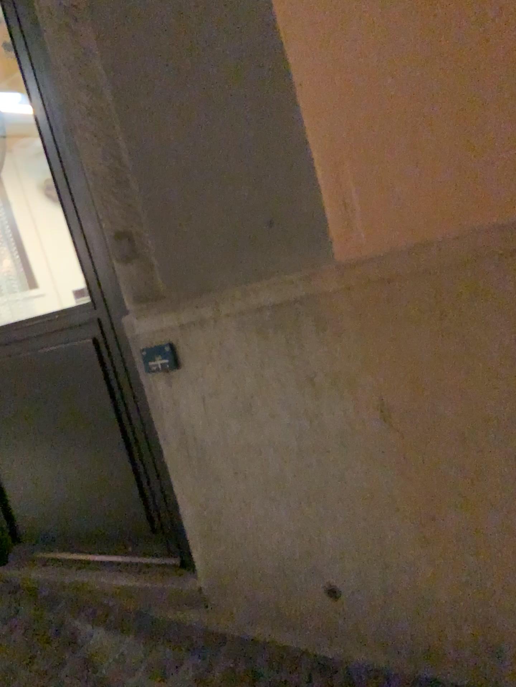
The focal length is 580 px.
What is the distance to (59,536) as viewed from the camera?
2.03 meters

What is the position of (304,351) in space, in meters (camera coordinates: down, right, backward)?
(0.04, 0.11, -1.33)

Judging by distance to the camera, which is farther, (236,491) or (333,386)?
(236,491)

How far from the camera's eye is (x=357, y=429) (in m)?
1.31

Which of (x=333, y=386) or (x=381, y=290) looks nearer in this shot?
(x=381, y=290)

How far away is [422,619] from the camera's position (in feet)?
4.45

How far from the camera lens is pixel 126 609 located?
5.95 ft

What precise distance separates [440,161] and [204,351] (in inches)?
28.1

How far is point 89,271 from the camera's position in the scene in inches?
65.6

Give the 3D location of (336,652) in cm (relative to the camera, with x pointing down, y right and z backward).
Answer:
(81, 20, -148)

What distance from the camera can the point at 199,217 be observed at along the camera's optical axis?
141 centimetres

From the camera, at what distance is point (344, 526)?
1.39m

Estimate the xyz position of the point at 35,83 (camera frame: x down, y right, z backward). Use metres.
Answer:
(-0.70, -0.61, -1.59)

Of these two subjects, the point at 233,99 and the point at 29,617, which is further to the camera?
the point at 29,617

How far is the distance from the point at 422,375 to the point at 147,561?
1.13m

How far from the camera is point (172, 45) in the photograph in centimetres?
133

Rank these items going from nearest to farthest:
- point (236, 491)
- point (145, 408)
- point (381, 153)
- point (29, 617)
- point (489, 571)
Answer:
point (381, 153), point (489, 571), point (236, 491), point (145, 408), point (29, 617)

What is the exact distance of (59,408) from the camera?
73.8 inches

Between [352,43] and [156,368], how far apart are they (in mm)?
909

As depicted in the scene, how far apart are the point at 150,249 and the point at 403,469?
83 cm

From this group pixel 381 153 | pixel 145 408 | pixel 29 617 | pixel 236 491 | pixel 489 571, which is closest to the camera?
pixel 381 153

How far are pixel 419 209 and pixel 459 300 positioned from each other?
0.65 feet

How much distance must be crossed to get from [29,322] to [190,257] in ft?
2.33
